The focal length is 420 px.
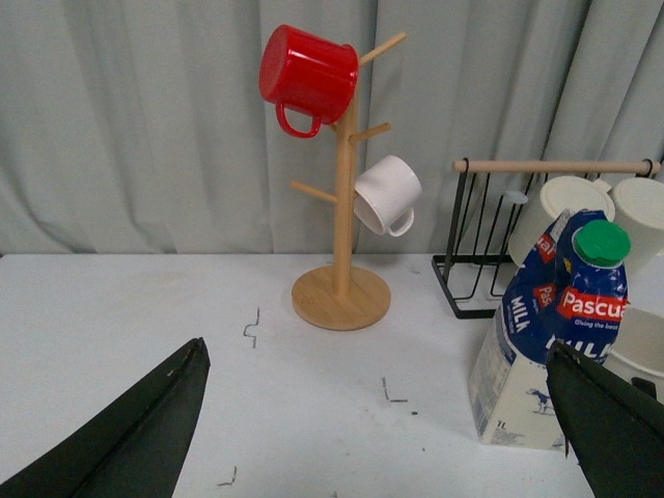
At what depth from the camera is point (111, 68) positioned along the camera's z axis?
1.516 feet

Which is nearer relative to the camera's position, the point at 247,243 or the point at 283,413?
the point at 283,413

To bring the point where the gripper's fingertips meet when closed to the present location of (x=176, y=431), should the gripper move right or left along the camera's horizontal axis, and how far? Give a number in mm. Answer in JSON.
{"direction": "left", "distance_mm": 41}

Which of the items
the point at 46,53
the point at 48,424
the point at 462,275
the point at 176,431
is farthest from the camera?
the point at 462,275

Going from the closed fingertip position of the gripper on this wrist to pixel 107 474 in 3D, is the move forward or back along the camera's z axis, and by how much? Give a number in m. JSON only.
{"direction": "back", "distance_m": 0.039}

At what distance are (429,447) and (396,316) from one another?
0.579ft

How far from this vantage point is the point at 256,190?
553mm

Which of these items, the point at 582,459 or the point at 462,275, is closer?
the point at 582,459

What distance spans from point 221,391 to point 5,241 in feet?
1.458

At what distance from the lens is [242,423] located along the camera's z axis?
1.240ft

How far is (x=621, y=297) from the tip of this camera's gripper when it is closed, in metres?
0.236

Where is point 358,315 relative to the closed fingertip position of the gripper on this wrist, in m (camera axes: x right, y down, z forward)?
(0.022, 0.050, 0.390)

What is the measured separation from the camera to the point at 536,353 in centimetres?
29.0

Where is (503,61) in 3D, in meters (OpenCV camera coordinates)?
(0.199, -0.225, 0.477)

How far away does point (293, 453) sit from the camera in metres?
0.354

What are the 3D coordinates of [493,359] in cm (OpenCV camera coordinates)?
(13.4, 8.7, 34.4)

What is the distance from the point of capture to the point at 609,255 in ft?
0.841

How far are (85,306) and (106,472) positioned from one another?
53.1 centimetres

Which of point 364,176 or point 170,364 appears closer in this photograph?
point 170,364

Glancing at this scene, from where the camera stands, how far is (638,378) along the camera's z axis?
33.3 centimetres

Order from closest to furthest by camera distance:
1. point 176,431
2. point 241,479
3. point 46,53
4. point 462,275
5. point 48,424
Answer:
point 176,431
point 241,479
point 48,424
point 46,53
point 462,275

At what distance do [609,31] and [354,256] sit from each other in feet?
1.337

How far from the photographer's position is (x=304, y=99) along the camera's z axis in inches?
14.42

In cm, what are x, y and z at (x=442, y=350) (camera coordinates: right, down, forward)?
(12.3, 10.6, 46.4)

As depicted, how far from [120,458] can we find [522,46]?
537 millimetres

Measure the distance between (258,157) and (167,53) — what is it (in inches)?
5.93

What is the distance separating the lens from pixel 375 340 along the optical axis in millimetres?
474
